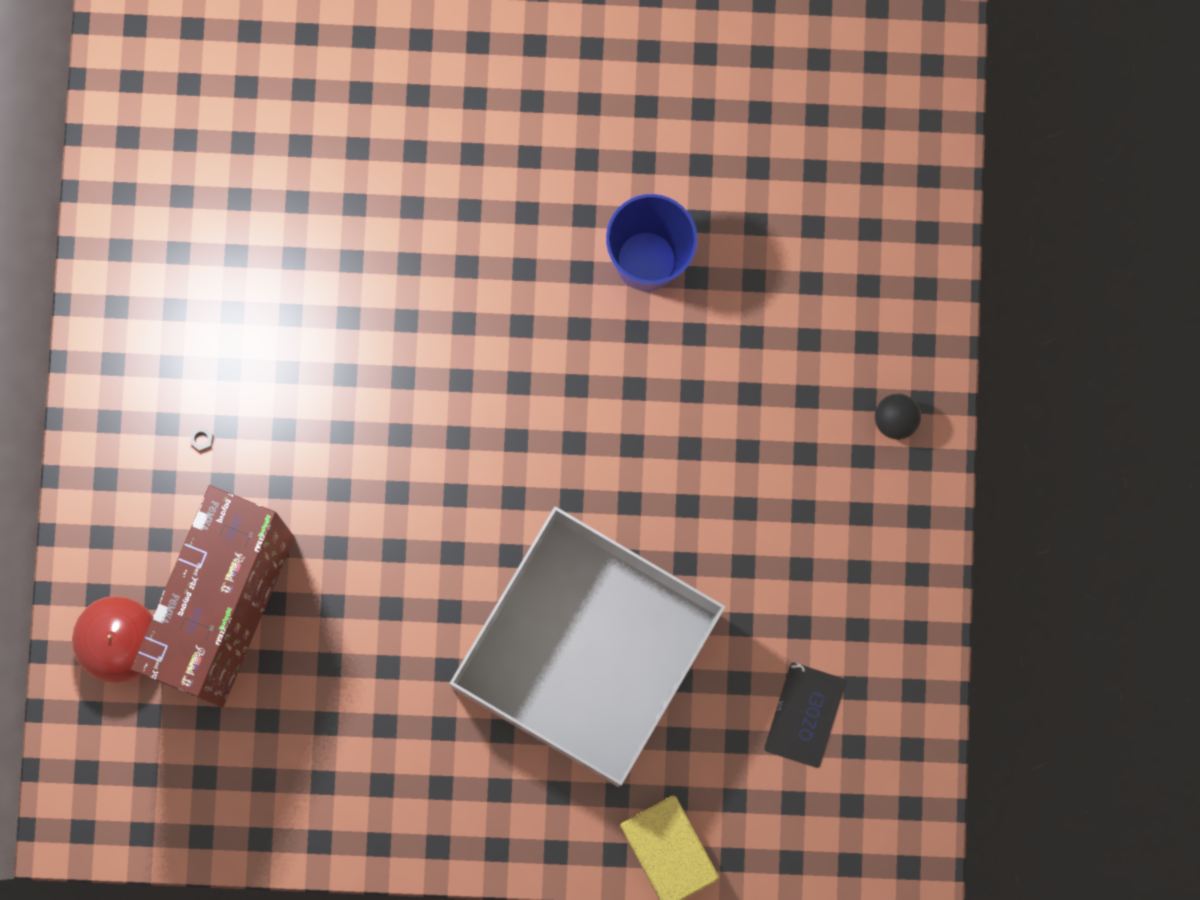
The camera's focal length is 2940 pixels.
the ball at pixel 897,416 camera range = 2.69 metres
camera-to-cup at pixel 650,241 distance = 2.74 metres
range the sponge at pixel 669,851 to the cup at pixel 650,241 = 0.57 metres
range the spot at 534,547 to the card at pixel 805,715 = 0.30 metres
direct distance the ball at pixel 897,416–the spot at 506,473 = 0.36 metres
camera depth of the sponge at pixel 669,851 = 2.64 metres
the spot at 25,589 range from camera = 3.10 metres
